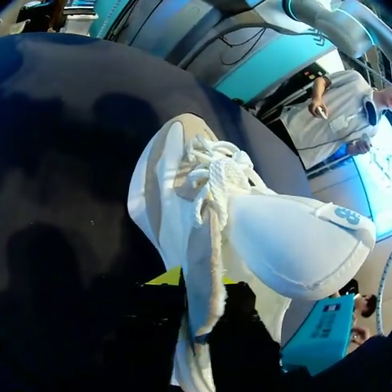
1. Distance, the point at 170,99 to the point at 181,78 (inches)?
roughly 4.4 inches
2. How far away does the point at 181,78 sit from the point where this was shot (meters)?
0.317 meters, roughly.
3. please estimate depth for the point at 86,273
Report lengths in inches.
4.3 inches.
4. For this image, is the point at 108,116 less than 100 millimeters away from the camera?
No.
